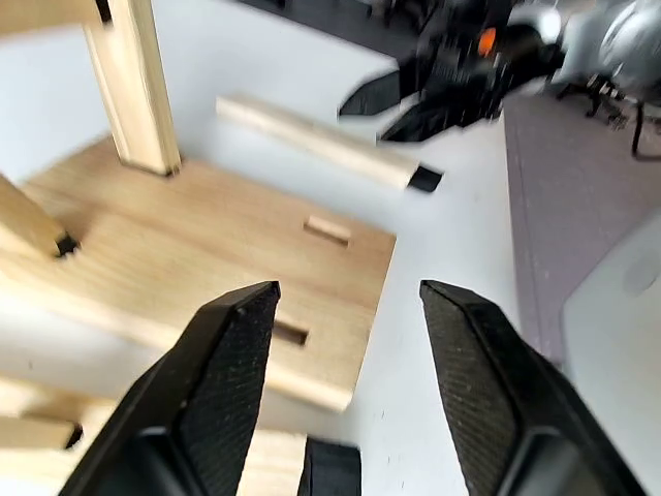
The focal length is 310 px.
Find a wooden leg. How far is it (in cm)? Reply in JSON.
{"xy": [125, 54], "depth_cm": 17.4}
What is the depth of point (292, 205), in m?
0.245
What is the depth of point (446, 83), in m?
0.205
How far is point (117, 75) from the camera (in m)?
0.183
